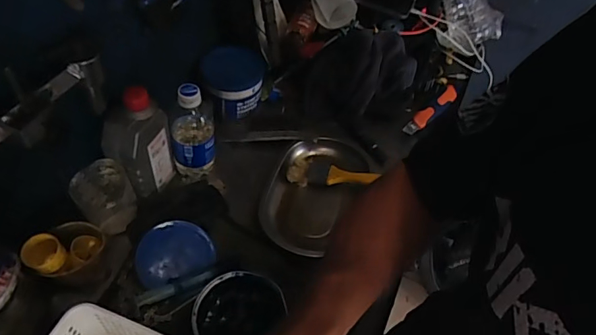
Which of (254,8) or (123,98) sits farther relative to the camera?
(254,8)

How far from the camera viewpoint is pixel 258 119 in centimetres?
78.5

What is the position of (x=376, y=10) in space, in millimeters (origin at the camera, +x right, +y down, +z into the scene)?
(156, -314, 902)

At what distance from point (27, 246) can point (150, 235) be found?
0.459 feet

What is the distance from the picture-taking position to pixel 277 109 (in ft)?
2.720

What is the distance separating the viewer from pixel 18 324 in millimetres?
443

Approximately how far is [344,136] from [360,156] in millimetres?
77

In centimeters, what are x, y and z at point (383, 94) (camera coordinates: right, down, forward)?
(14.9, -12.7, 78.8)

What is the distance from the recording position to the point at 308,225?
0.685m

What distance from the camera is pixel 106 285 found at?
0.598 metres

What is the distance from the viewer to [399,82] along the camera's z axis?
795 millimetres

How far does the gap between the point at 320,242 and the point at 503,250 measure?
1.304 ft

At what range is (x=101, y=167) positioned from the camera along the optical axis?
1.973ft

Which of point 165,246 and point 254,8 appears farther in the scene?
point 254,8

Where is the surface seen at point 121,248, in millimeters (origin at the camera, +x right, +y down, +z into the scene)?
(-246, 113, 630)

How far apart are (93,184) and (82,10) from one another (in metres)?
0.240

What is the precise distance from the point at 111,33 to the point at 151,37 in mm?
67

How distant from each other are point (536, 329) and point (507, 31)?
3.270 feet

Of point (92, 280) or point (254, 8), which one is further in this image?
point (254, 8)

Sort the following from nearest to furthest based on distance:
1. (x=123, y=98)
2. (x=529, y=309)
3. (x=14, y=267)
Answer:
1. (x=529, y=309)
2. (x=14, y=267)
3. (x=123, y=98)

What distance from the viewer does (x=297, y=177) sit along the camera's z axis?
713mm

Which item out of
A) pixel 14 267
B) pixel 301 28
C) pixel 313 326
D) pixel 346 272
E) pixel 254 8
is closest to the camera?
pixel 313 326

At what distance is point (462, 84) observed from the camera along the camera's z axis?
95.1 cm
